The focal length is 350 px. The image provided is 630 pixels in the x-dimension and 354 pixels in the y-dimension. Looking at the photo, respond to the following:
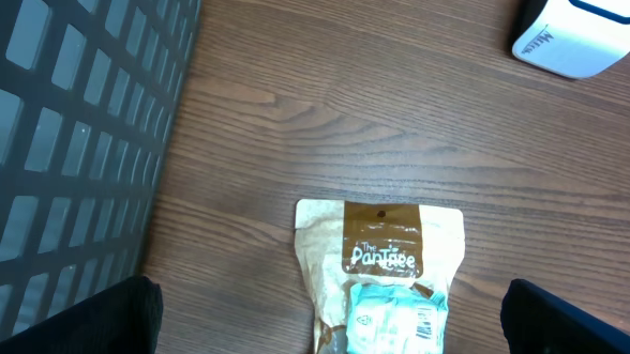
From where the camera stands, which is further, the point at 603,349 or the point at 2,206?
the point at 2,206

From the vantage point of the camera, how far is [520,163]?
34.4cm

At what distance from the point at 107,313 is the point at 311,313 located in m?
0.27

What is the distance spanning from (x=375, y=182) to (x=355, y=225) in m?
0.05

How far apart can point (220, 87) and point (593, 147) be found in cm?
38.4

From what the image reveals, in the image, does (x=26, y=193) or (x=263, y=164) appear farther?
(x=263, y=164)

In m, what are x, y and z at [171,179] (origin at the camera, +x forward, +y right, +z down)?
(0.332, -0.135, 0.002)

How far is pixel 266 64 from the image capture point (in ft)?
1.14

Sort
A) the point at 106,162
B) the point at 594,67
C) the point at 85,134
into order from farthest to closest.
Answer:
the point at 594,67 > the point at 106,162 > the point at 85,134

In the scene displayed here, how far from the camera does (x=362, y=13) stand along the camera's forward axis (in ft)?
1.16

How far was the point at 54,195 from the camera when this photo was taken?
159 millimetres

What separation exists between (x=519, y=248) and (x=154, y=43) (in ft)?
1.18

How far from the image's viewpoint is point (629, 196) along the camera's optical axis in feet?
1.13

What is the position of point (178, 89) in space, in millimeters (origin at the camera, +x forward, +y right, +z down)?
(292, -114, -73)

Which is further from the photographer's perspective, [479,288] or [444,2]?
[444,2]

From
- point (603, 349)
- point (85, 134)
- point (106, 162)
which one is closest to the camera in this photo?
point (603, 349)

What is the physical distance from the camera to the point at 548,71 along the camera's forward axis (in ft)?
1.16

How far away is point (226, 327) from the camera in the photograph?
0.32 meters

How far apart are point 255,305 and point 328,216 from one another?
10.7cm

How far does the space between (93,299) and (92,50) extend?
5.29 inches

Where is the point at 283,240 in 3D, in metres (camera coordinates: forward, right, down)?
(0.330, -0.029, 0.059)

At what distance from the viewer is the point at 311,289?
30.0 cm

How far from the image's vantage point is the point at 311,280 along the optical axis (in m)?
0.30
